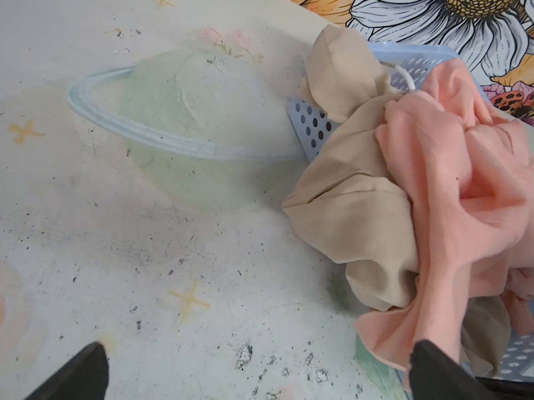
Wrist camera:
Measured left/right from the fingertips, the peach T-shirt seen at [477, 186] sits 16.7 cm to the right.
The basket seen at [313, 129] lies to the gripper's right.
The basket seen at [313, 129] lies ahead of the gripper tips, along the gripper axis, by 26.7 cm.
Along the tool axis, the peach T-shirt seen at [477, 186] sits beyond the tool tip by 14.8 cm.
